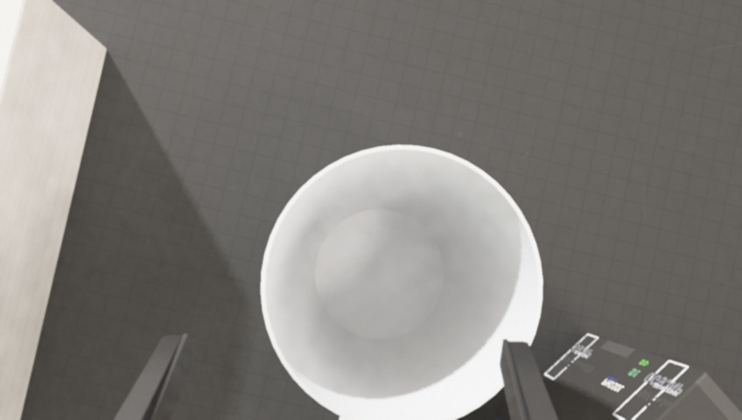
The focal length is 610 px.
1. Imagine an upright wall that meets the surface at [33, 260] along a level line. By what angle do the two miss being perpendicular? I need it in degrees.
90°.
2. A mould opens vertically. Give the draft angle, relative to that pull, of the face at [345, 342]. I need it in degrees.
12°.
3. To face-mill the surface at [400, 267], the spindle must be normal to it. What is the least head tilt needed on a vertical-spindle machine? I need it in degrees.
0°.
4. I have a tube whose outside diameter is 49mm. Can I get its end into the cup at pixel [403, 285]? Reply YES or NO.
YES.
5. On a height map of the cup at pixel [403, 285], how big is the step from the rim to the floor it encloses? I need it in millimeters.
110mm.
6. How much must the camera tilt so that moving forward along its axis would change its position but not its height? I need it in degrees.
85°.
